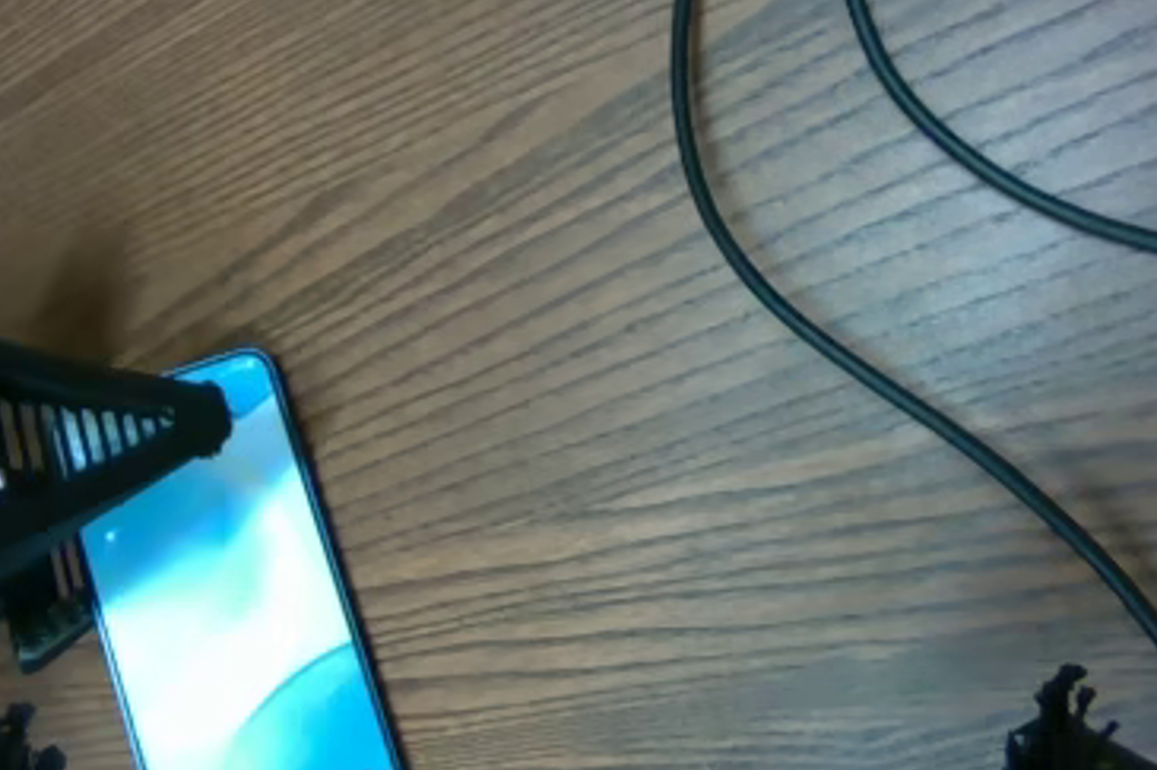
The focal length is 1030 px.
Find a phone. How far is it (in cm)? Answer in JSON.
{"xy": [229, 632], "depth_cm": 33.5}
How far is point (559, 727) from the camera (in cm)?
30.5
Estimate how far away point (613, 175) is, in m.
0.294
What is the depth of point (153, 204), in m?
0.370
